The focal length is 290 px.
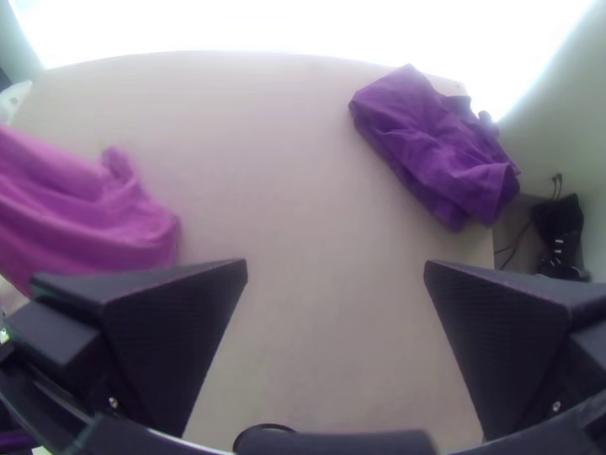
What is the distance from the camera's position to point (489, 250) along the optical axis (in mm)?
374

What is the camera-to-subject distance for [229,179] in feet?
1.352

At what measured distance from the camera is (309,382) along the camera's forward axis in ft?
1.084

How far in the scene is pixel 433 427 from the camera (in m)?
0.302

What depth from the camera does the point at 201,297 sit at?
8.0cm

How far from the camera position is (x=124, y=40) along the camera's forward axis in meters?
0.573

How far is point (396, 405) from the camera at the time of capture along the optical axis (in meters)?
0.316

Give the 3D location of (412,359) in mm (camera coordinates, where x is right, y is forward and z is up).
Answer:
(138, 335, -179)

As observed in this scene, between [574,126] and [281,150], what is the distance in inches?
42.08

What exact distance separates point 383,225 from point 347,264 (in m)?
0.076

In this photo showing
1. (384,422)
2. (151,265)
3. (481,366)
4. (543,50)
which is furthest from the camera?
(543,50)

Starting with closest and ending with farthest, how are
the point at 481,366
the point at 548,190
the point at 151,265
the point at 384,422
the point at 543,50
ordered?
1. the point at 481,366
2. the point at 384,422
3. the point at 151,265
4. the point at 543,50
5. the point at 548,190

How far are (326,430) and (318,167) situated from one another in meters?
0.370

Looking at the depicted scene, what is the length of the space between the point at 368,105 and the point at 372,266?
0.769 ft

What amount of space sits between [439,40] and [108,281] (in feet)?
2.615

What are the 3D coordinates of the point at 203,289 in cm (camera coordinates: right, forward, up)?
(-3.0, 8.1, -1.9)

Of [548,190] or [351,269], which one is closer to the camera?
[351,269]

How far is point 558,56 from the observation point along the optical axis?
444 millimetres

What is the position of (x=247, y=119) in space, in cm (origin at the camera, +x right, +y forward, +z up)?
(-9.5, 44.3, 17.3)

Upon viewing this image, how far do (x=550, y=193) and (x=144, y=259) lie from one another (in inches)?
67.58

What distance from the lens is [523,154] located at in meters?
0.905

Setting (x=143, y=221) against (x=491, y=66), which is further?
(x=491, y=66)

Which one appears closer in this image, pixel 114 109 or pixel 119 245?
pixel 119 245
